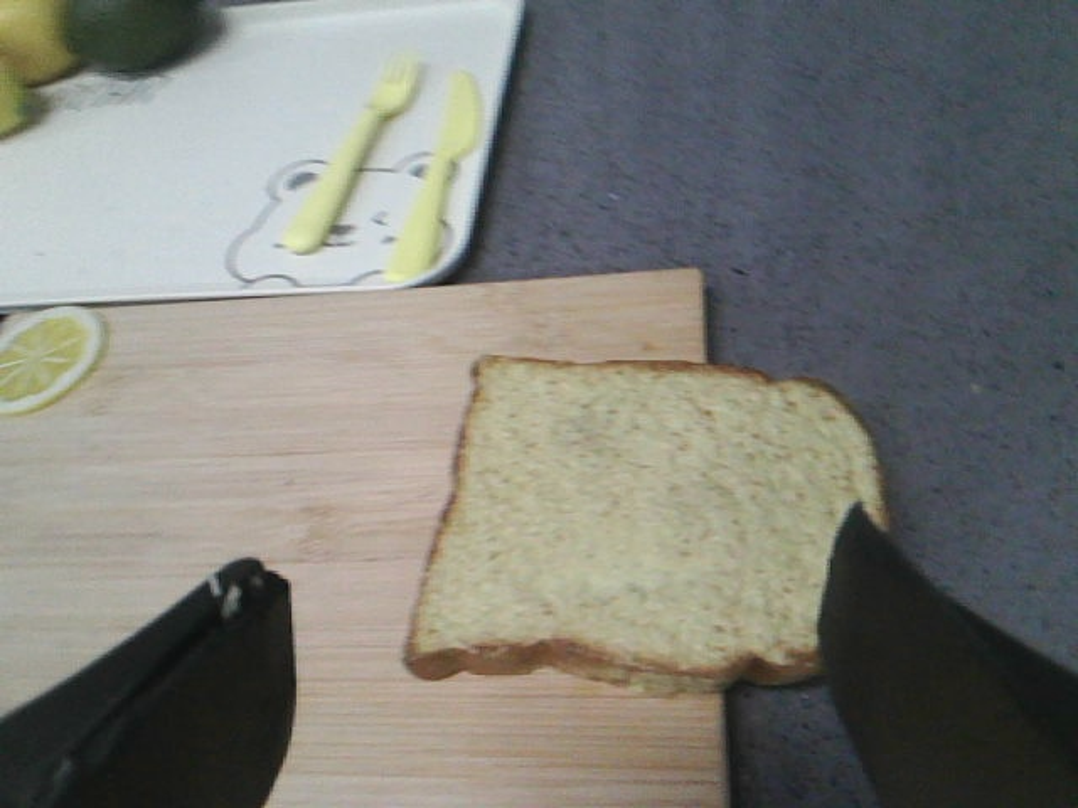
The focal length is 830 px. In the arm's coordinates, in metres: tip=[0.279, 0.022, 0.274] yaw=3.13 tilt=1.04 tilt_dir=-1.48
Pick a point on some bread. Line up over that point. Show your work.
Bread: at (645, 512)
Where the gripper would land: below the image
Offset right in the image ~ 0.010 m
Offset up in the image ~ 0.088 m
Image right, in the arm's axes = (cos(yaw), sin(yaw)) = (cos(3.13), sin(3.13)) = (-1.000, 0.012)
Image up, in the arm's axes = (-sin(yaw), cos(yaw)) = (-0.012, -1.000)
Move = offset right * image right + offset up * image up = 0.010 * (-1.000, 0.012) + 0.088 * (-0.012, -1.000) = (-0.011, -0.088) m
Goal = tip + move = (0.279, 0.022) + (-0.011, -0.088) = (0.268, -0.066) m
Length of the move = sqrt((-0.011)**2 + (-0.088)**2) = 0.089 m
Lined up to begin with (within 0.02 m)? 0.089 >= 0.02, so no
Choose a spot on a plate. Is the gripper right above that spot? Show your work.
Plate: at (155, 186)
Where the gripper would land: below the image
Offset right in the image ~ -0.244 m
Offset up in the image ~ 0.333 m
Image right, in the arm's axes = (cos(yaw), sin(yaw)) = (cos(3.13), sin(3.13)) = (-1.000, 0.012)
Image up, in the arm's axes = (-sin(yaw), cos(yaw)) = (-0.012, -1.000)
Move = offset right * image right + offset up * image up = -0.244 * (-1.000, 0.012) + 0.333 * (-0.012, -1.000) = (0.240, -0.336) m
Goal = tip + move = (0.279, 0.022) + (0.240, -0.336) = (0.519, -0.314) m
Length of the move = sqrt(0.240**2 + (-0.336)**2) = 0.413 m
Lined up (within 0.02 m)? 0.413 >= 0.02, so no
